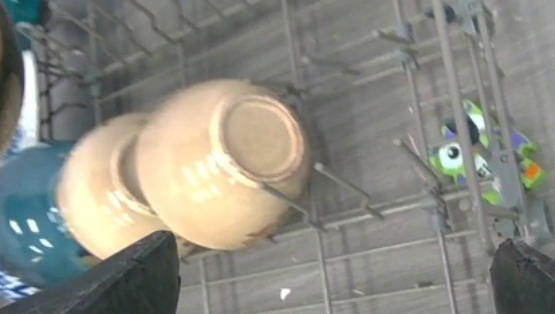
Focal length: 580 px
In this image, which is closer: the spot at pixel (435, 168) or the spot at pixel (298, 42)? the spot at pixel (435, 168)
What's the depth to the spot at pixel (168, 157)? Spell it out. thirty-six centimetres
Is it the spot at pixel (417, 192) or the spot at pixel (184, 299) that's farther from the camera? the spot at pixel (184, 299)
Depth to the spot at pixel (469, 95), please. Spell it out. thirty-nine centimetres
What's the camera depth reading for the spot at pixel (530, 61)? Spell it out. thirty-seven centimetres
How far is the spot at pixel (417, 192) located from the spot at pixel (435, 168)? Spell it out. two centimetres
